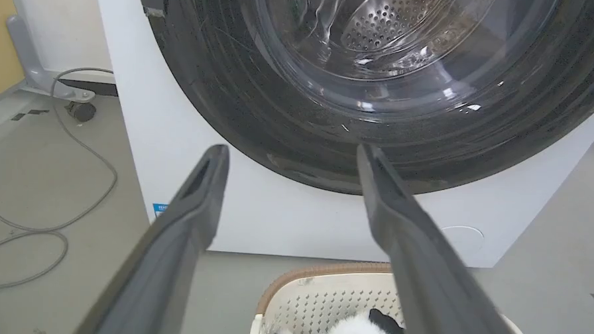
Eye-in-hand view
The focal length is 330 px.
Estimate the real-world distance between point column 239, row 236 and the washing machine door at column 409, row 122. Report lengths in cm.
32cm

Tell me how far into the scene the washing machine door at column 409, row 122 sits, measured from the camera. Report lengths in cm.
39cm

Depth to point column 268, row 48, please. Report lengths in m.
0.35m

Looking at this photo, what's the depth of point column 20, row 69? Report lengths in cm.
82cm

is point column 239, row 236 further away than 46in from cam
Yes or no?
no

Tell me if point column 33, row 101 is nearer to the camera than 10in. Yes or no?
no

